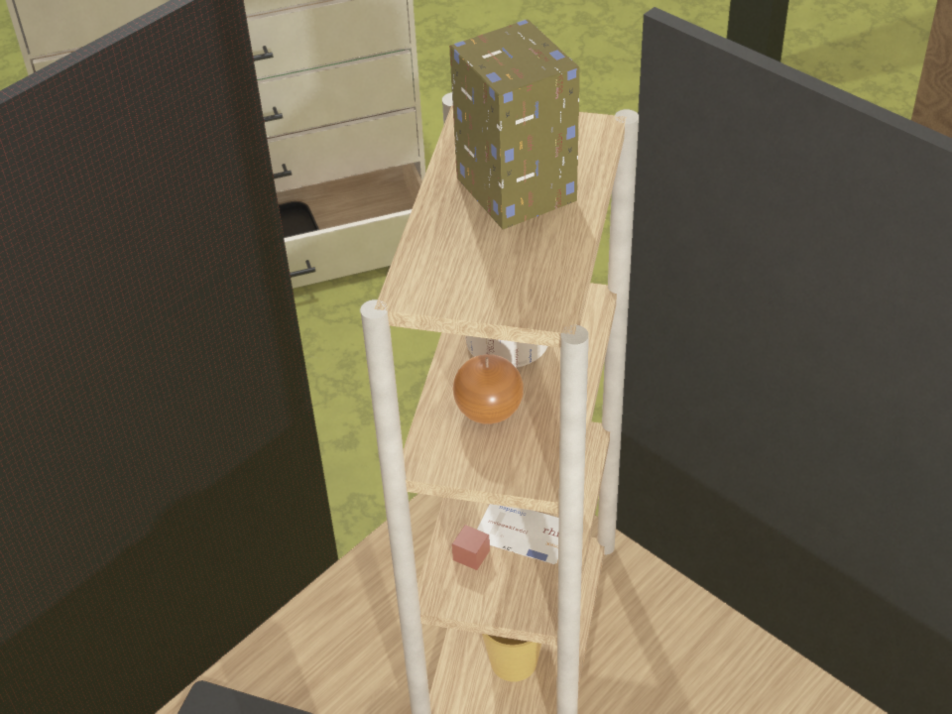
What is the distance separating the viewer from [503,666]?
4.920 feet

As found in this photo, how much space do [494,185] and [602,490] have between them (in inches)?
21.76

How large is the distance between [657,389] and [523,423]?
2.492 feet

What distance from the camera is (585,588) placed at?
160.3cm

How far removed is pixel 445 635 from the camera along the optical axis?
156.7 cm

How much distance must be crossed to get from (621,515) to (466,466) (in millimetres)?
1051

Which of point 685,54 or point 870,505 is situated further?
point 870,505

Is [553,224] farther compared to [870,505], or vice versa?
[870,505]

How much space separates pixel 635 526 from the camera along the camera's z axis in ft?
7.296

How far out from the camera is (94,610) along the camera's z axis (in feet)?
6.430

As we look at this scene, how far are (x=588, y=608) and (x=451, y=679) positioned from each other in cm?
17.2

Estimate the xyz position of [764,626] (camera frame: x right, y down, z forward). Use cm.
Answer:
(42.2, 39.4, 212.6)

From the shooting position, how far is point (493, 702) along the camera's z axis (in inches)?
59.35

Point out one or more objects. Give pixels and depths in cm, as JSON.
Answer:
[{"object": "block", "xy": [471, 547], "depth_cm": 137.2}, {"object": "box", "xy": [516, 122], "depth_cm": 106.6}]

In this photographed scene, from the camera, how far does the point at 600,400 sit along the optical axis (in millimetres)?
2787

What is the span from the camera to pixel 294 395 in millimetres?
2065

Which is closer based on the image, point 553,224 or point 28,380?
point 553,224

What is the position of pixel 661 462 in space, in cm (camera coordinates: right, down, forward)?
(26.6, 15.1, 207.6)
